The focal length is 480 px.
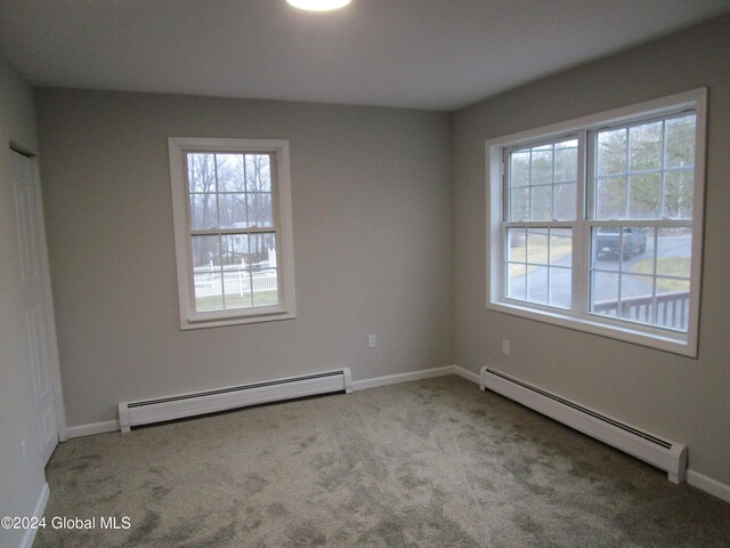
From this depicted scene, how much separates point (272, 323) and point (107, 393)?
4.29 feet

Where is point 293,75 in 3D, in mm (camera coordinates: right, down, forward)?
(-478, -1327, 3248)

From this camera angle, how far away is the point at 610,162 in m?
3.17

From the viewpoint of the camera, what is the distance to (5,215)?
237 cm

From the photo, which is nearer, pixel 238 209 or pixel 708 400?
pixel 708 400

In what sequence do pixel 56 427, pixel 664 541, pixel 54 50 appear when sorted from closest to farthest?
pixel 664 541 < pixel 54 50 < pixel 56 427

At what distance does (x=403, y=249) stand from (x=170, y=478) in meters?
2.61

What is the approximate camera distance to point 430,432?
3.44m

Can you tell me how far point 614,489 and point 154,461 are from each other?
2.75 metres

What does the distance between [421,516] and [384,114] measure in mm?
3185

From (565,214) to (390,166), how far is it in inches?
61.3

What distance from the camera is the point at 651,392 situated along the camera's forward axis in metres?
2.87

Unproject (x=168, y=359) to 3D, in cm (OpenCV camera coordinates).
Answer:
(-152, 66, 375)

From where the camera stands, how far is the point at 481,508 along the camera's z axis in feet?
8.22

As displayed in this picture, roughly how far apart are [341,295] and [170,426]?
1.69 m

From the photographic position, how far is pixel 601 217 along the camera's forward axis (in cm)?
326

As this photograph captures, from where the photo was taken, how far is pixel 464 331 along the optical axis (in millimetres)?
4582

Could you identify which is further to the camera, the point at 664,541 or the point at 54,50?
the point at 54,50

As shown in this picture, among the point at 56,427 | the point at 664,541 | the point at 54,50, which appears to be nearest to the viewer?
the point at 664,541

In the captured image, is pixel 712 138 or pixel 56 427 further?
pixel 56 427

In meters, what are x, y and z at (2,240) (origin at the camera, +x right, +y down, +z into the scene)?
(-1.74, -0.16, 2.32)

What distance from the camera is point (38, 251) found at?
3215mm

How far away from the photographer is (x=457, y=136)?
446 cm
